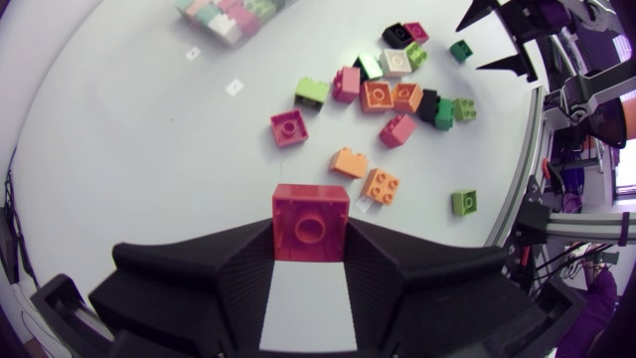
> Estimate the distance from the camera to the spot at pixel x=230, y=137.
236 millimeters
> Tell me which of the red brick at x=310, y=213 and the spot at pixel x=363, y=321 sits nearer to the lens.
the spot at pixel x=363, y=321
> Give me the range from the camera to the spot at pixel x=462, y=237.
255 millimeters
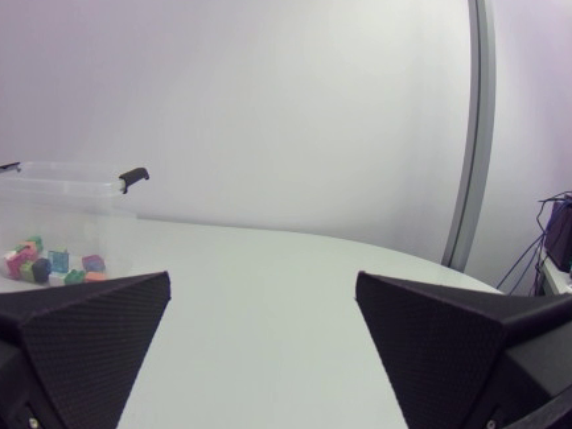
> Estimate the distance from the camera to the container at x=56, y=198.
310 millimeters
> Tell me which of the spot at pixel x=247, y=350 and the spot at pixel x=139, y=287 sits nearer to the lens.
the spot at pixel x=139, y=287
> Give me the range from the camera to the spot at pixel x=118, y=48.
632 millimeters
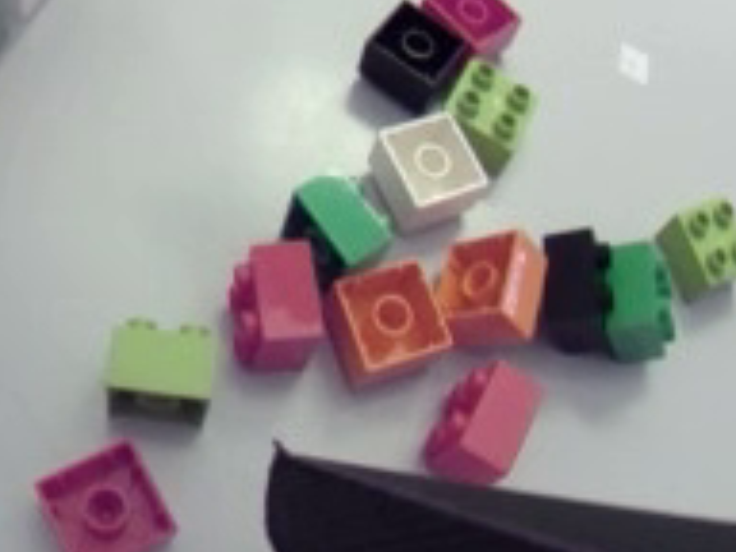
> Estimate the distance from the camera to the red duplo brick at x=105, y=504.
242 millimeters
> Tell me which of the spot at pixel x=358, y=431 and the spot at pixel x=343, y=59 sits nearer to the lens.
the spot at pixel x=358, y=431
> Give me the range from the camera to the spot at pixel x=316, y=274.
293 millimeters
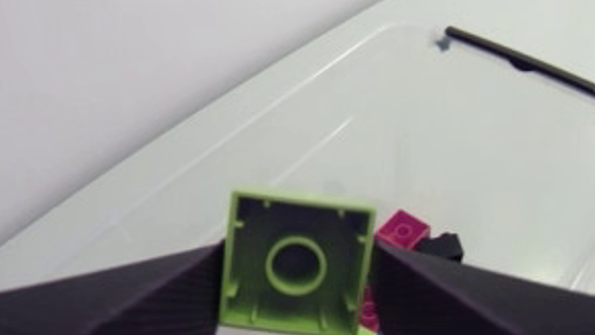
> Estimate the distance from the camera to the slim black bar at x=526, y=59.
225 millimeters
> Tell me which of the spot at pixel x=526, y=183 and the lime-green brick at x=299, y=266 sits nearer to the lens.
the lime-green brick at x=299, y=266
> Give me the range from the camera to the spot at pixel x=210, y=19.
501 millimeters
